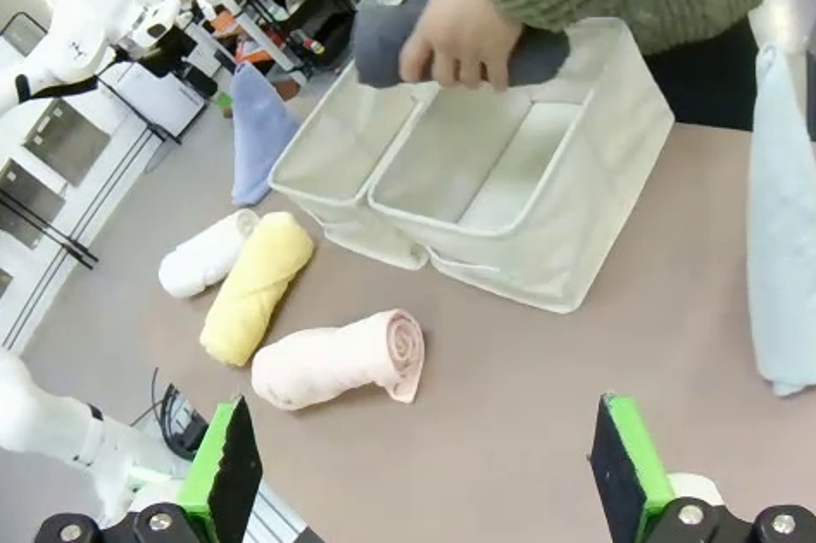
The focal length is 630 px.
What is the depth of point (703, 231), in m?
0.57
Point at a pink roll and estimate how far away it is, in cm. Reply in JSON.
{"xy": [313, 366], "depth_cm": 67.9}
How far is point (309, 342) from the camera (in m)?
0.70
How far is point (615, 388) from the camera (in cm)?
54.3
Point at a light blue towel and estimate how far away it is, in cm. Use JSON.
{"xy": [266, 126], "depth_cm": 107.7}
